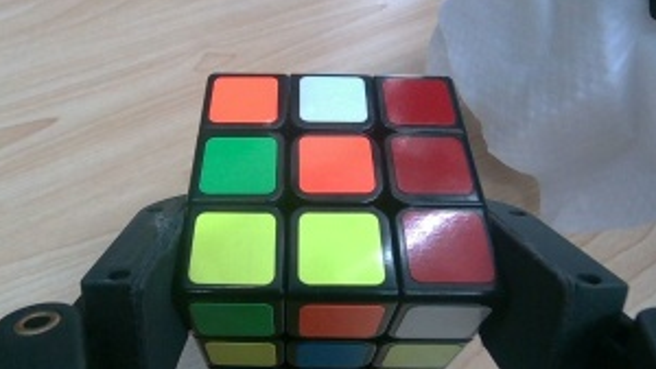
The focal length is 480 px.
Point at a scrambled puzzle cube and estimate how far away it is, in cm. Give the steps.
Pixel: (335, 284)
Endpoints: (186, 231), (486, 231)
Apparent size = 486 − 186 = 300 px
Actual size ≈ 4.9 cm
Distance = focal length × actual size ÷ apparent size = 480 × 4.9 ÷ 300 = 7.8 cm
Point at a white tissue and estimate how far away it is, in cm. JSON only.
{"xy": [604, 90], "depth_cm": 12.9}
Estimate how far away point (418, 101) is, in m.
0.094
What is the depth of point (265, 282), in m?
0.072
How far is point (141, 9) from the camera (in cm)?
23.8
